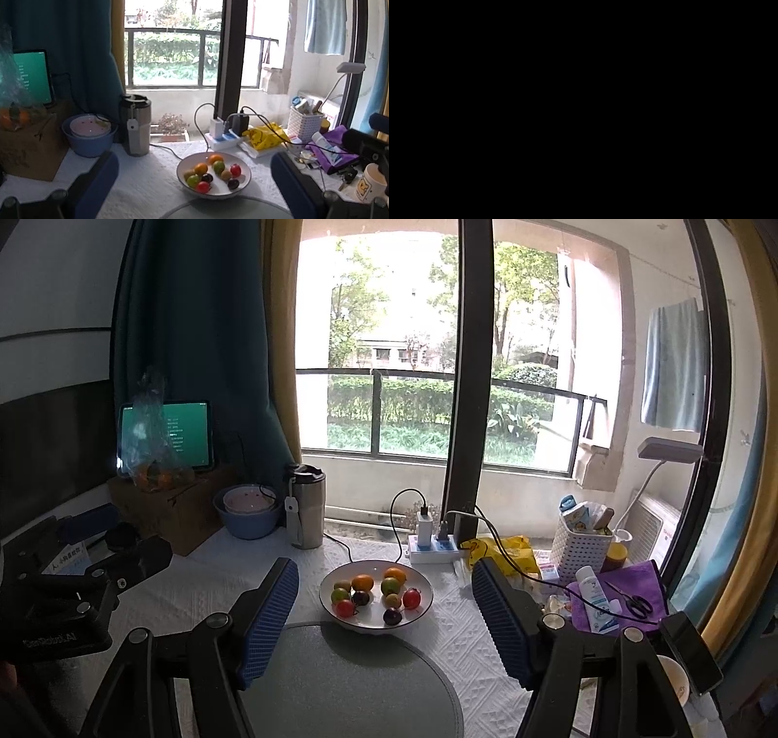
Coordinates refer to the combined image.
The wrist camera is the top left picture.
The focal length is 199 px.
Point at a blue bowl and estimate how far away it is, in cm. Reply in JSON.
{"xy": [90, 146], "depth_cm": 45.6}
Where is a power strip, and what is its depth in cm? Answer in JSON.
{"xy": [223, 138], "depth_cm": 61.2}
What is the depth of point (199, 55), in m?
2.084
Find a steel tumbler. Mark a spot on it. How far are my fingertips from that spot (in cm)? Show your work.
Where the fingertips would meet: pixel (192, 151), depth ≈ 13.1 cm
Steel tumbler: pixel (135, 128), depth ≈ 49.0 cm
Ahead = object depth − fingertip depth = 49.0 − 13.1 = 35.9 cm
Right of the fingertips ≈ -14.6 cm
Down from the fingertips ≈ 4.0 cm
Total distance = √(ahead² + right² + down²) = √(35.9² + (-14.6)² + 4.0²) = 39.0 cm
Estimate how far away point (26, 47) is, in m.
0.418
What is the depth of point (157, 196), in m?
0.391
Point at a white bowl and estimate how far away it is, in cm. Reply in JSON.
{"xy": [240, 188], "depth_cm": 41.3}
